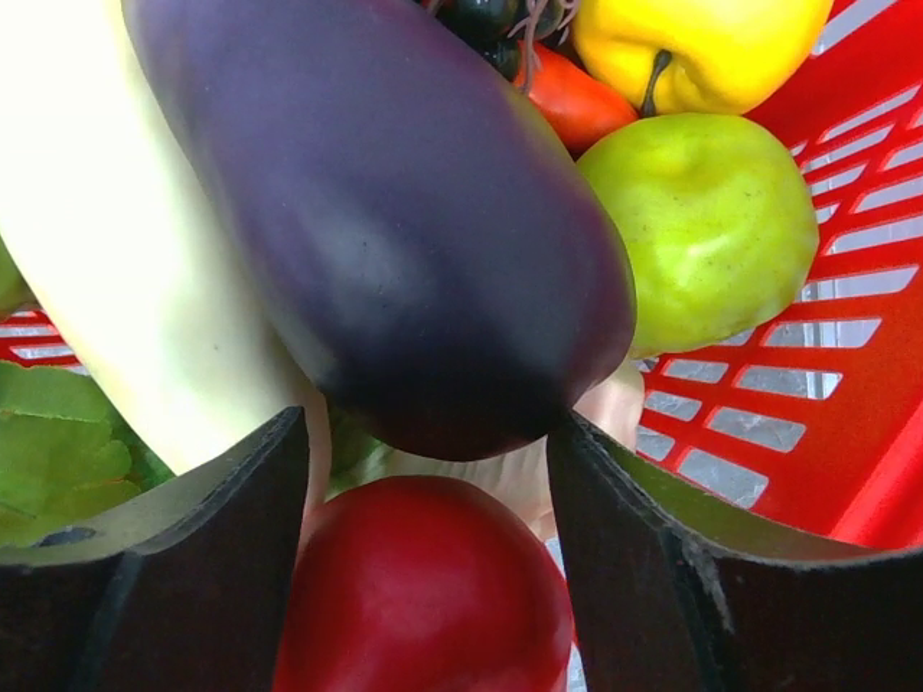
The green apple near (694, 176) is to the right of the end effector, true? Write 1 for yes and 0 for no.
1
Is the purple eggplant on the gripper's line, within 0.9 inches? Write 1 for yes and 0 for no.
0
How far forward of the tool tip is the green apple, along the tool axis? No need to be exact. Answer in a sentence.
The green apple lies ahead of the gripper tips, along the gripper axis, by 2 inches.
